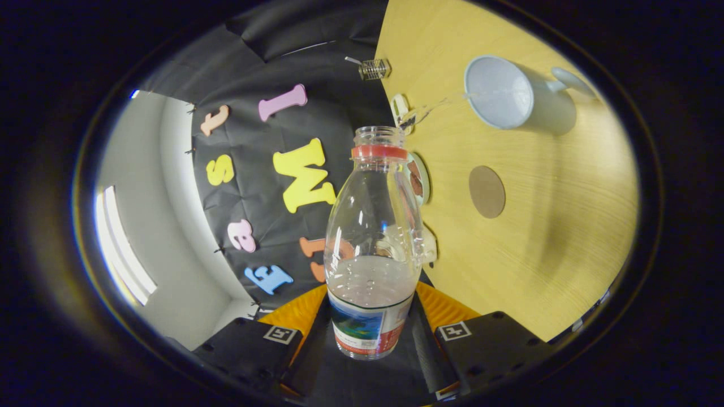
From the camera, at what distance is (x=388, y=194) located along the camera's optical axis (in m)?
0.099

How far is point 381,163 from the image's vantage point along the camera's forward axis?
10.0 cm

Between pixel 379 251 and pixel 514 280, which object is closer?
pixel 379 251

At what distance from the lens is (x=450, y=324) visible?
0.071 metres

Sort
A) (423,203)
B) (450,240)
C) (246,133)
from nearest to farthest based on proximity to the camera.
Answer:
1. (450,240)
2. (423,203)
3. (246,133)

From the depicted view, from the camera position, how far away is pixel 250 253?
1076 mm

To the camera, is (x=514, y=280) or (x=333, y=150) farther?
(x=333, y=150)

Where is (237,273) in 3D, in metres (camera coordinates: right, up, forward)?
(-1.068, -0.592, 1.163)

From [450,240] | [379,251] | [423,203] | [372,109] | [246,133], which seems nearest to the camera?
[379,251]

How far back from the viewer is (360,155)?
102 millimetres

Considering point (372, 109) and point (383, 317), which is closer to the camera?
point (383, 317)

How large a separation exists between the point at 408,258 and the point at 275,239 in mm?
1087

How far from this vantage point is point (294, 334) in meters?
0.066

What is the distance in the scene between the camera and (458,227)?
1.298ft

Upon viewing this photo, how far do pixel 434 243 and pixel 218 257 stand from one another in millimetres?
1923

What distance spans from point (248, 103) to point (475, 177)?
3.991 ft

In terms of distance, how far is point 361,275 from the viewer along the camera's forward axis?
0.322ft

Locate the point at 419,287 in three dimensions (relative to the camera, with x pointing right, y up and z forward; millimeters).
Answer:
(40, -67, 126)

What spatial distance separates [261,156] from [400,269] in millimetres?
1041

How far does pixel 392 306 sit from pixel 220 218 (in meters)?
1.424

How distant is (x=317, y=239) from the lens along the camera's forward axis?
95.7cm

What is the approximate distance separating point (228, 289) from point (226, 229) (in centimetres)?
124.2

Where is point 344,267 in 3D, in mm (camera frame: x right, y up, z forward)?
(-13, -37, 101)
